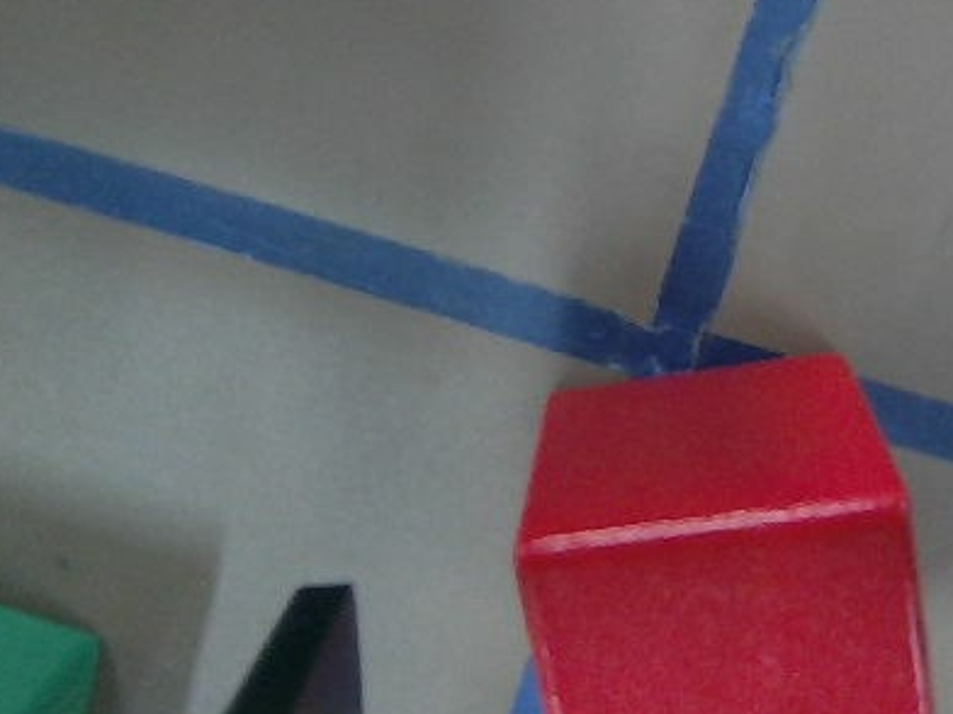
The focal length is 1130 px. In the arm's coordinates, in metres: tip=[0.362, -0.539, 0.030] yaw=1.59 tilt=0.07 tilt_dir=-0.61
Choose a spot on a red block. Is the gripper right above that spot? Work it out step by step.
Red block: at (720, 579)
Going straight down, the gripper lands at: (693, 603)
Error right in the image ~ 0.002 m
Error up in the image ~ 0.013 m
Image right, in the arm's axes = (cos(yaw), sin(yaw)) = (cos(1.59), sin(1.59)) = (-0.019, 1.000)
Image up, in the arm's axes = (-sin(yaw), cos(yaw)) = (-1.000, -0.019)
Move = error right * image right + error up * image up = 0.002 * (-0.019, 1.000) + 0.013 * (-1.000, -0.019) = (-0.013, 0.002) m
Goal = tip + move = (0.362, -0.539) + (-0.013, 0.002) = (0.349, -0.537) m
Distance to move = sqrt((-0.013)**2 + 0.002**2) = 0.013 m
Lined up (within 0.02 m)? 0.013 < 0.02, so yes
